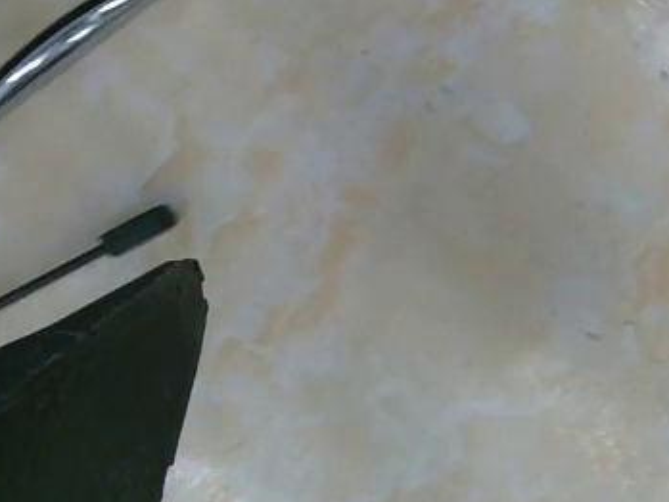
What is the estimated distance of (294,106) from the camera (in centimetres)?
25.8

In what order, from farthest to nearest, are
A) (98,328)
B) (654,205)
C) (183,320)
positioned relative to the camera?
(654,205), (183,320), (98,328)

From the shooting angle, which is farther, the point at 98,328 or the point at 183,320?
the point at 183,320

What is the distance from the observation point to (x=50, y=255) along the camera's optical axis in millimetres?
271

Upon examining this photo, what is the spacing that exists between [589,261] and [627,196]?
0.023 metres

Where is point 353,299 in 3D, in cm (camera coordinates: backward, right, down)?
(-26.0, 0.7, 1.5)

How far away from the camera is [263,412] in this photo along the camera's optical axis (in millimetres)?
267

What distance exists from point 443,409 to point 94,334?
0.165m

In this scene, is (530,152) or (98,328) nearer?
(98,328)

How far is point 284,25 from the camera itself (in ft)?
0.839

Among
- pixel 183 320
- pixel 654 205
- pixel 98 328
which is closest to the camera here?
pixel 98 328

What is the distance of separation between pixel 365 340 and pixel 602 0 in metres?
0.128

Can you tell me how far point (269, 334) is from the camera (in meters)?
0.264

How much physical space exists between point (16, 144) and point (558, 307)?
6.94 inches

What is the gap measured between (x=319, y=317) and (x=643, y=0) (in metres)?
0.140

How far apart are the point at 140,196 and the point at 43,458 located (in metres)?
0.174

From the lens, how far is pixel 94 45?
26.4 centimetres

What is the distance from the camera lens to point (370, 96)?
25.4 cm

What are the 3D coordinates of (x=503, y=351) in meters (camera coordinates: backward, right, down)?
(-0.256, 0.053, 0.031)

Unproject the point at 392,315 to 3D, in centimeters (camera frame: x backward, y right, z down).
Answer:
(-25.9, 1.8, 2.0)

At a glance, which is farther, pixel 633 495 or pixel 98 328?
pixel 633 495

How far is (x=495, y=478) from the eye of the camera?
0.260 metres

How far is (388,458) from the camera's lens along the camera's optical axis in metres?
0.263
